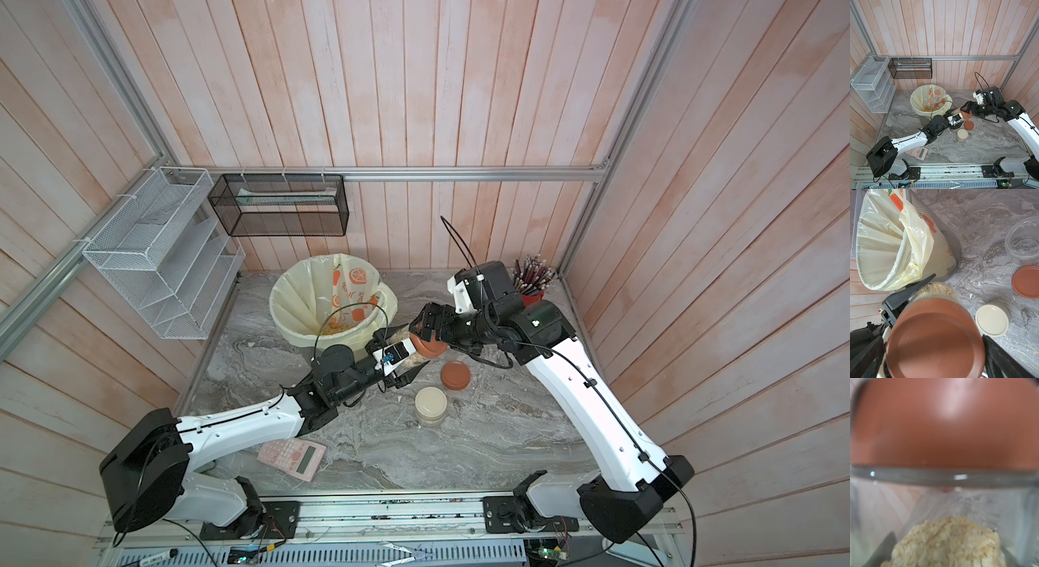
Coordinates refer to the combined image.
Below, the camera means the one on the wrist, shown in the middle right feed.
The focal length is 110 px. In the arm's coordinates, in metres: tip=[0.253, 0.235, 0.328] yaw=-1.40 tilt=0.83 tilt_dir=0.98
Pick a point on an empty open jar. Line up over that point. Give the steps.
Empty open jar: pixel (1030, 240)
Spot straight below the gripper: (934, 342)
Gap right in the image ≈ 0.094 m
Gap up in the image ≈ 0.178 m
Image right, in the arm's axes = (cos(yaw), sin(yaw)) = (cos(-1.40), sin(-1.40)) = (0.170, -0.985)
Image up, in the arm's axes = (-sin(yaw), cos(yaw)) = (0.985, 0.170)
Move = gap right × image right + gap up × image up = 0.094 × (0.170, -0.985) + 0.178 × (0.985, 0.170) = (0.191, -0.062) m
Target = tip + move = (0.253, 0.235) + (0.191, -0.062) = (0.444, 0.173) m
Length of the move = √(0.191² + (-0.062)²) = 0.201 m
Lined up already (within 0.02 m)? 0.201 ≥ 0.02, so no
